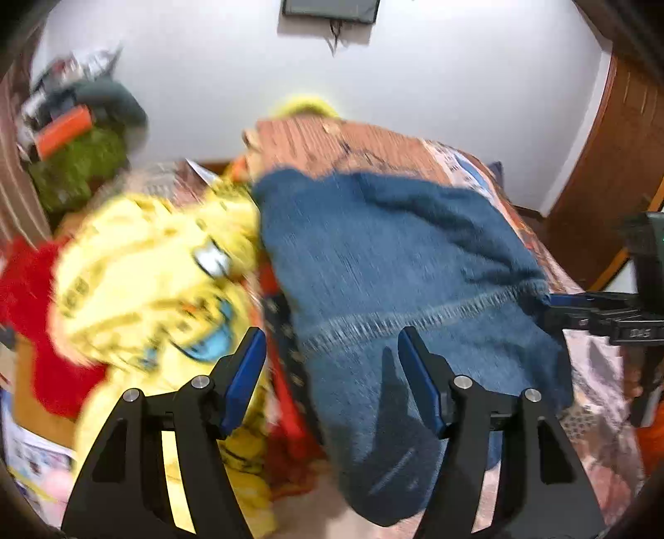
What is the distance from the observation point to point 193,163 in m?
0.601

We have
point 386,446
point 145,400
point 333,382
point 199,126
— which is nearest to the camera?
point 145,400

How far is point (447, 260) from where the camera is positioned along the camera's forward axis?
198mm

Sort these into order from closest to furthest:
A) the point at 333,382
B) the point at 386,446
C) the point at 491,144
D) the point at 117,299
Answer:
the point at 386,446 → the point at 333,382 → the point at 117,299 → the point at 491,144

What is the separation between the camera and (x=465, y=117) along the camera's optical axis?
3.695ft

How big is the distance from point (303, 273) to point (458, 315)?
11.9 cm

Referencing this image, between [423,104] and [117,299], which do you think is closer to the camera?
[117,299]

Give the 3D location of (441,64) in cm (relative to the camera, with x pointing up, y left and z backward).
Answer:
(102.1, -54.8, -89.2)

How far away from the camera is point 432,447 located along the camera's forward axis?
4.17 inches

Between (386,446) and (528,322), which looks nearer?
(386,446)

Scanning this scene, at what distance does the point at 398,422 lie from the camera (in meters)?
0.118

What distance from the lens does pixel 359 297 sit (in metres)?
0.168

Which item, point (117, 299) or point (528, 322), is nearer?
point (528, 322)

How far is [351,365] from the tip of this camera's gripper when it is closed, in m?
0.027

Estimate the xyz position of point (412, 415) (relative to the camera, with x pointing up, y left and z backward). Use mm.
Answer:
(-83, -44, -120)

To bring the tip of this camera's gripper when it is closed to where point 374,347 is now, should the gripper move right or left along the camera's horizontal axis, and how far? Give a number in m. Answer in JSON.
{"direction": "right", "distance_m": 0.026}

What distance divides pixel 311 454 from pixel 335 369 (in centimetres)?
14.4

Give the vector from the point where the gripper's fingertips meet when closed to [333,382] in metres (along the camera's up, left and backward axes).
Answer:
(-0.032, 0.000, -0.006)

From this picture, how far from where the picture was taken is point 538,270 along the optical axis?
0.168 meters

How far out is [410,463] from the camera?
10.2cm

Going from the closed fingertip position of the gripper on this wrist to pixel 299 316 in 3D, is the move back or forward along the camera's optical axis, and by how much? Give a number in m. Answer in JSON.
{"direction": "forward", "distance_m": 0.032}

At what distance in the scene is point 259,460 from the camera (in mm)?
181

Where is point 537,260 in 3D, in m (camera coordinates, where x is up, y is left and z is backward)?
(0.017, -0.484, -0.460)

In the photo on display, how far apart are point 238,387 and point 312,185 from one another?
0.200m

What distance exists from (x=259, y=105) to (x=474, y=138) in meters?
1.225

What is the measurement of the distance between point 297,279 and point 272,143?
30.0cm

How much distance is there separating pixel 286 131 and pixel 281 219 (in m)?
0.291
